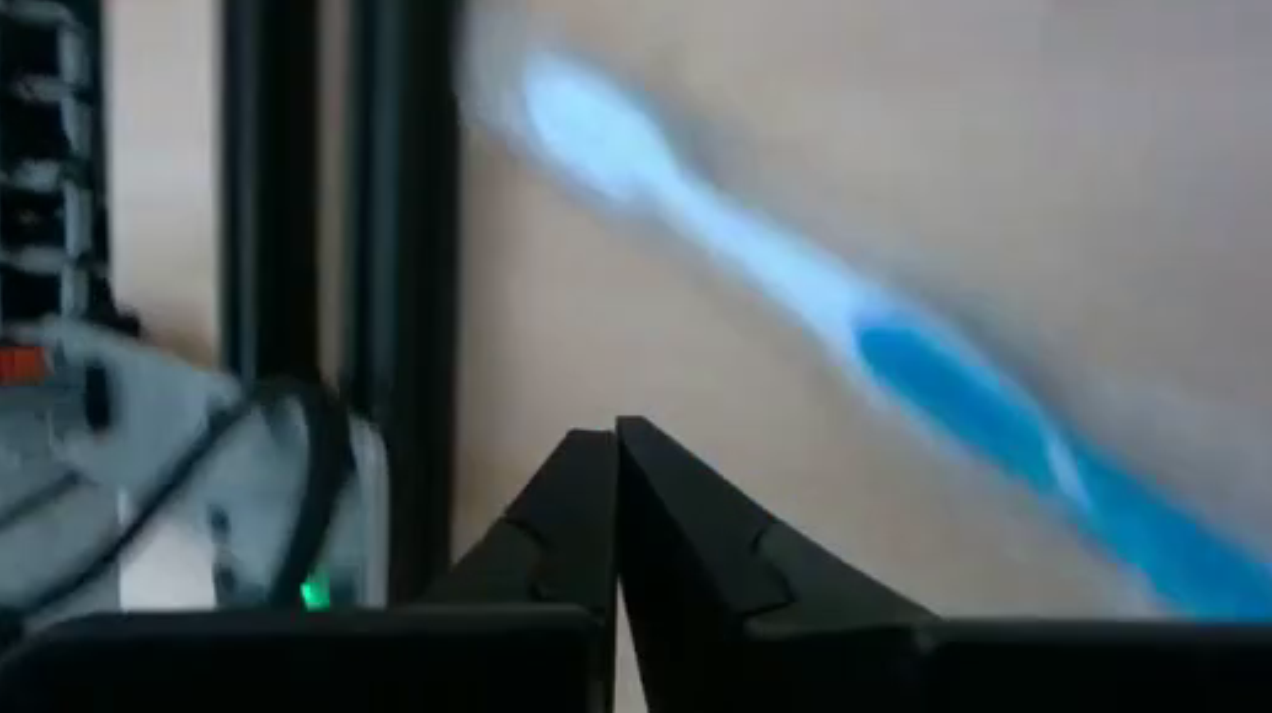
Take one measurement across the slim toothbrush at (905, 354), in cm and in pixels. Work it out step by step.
Physical size ≈ 1.7 cm
Opposite edges: (876, 396), (934, 316)
Apparent size = √((934 − 876)² + (396 − 316)²) = 99 px
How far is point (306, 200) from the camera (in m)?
0.23
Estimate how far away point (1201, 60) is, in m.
0.11
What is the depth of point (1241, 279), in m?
0.11
